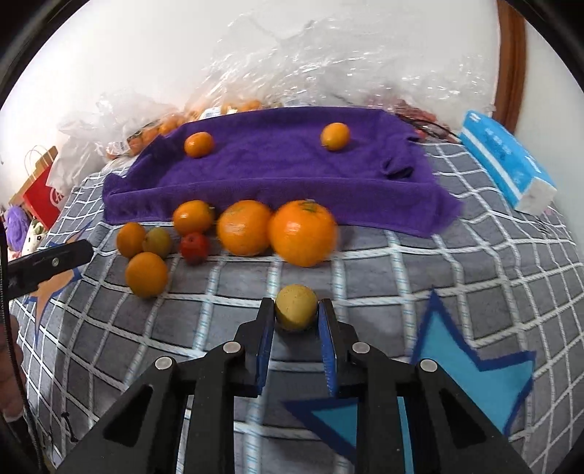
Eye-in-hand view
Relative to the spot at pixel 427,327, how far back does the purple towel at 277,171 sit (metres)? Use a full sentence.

Depth-wise, the purple towel at 277,171 exceeds the spot at pixel 427,327 by 0.113 meters.

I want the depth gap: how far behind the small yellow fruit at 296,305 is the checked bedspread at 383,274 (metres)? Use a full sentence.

Measured from the camera, the checked bedspread at 383,274 sits behind the small yellow fruit at 296,305 by 0.029 meters.

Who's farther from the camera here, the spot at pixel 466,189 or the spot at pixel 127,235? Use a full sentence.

Given the spot at pixel 466,189 and the spot at pixel 127,235, the farther one from the lens is the spot at pixel 466,189.

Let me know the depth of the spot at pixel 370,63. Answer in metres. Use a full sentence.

From the viewpoint of this photo, the spot at pixel 370,63 is 0.225 meters away.

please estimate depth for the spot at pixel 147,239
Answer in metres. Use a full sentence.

In this image, the depth of the spot at pixel 147,239 is roughly 0.155 meters.

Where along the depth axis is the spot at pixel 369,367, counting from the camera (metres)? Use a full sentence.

The camera sees the spot at pixel 369,367 at a depth of 0.064 meters.

